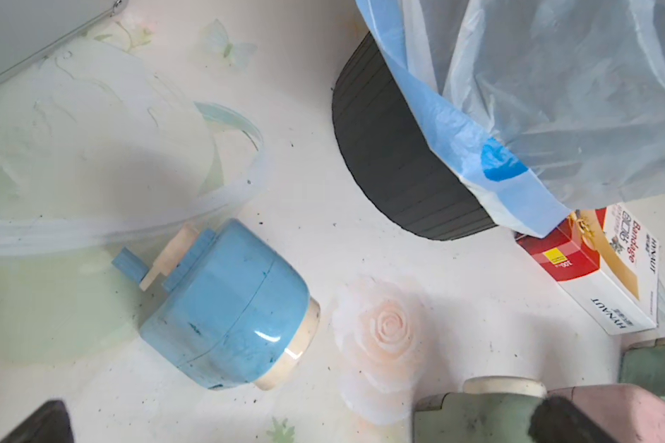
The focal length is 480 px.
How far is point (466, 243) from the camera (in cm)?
42.2
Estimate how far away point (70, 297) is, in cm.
25.8
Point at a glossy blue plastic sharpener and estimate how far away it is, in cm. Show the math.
Position in the image: (234, 325)
Edges: (161, 254), (294, 367)
Size in the image = √((294 - 161)² + (367 - 254)²) = 175 px
Actual size ≈ 7.9 cm
Depth = focal length × actual size / size in the image = 480 × 7.9 / 175 = 21.7 cm
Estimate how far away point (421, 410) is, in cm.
32.0
